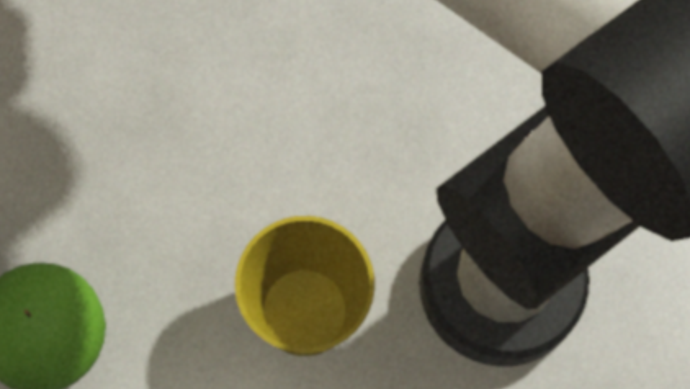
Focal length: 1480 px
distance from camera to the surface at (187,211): 93.7 cm
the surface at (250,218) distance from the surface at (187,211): 4.1 cm
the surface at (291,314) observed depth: 91.6 cm
